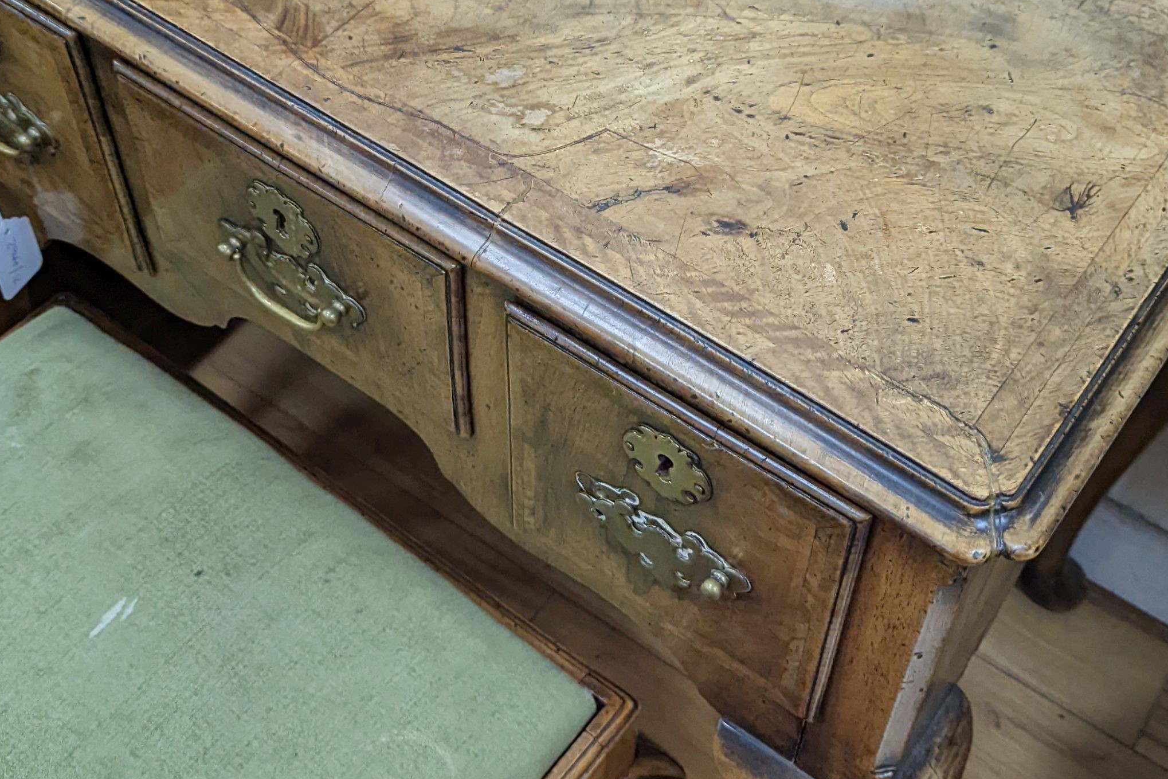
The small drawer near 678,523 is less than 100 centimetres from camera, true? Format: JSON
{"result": true}
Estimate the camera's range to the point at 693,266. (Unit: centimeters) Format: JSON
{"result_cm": 72.9}
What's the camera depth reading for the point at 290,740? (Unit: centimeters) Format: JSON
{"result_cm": 85.6}
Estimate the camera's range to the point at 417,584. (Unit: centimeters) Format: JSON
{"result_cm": 91.5}
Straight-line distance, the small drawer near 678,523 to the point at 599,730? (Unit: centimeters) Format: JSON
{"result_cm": 15.3}
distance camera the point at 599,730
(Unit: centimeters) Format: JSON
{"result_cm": 89.1}
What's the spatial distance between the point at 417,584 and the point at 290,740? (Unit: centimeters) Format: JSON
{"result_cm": 9.7}
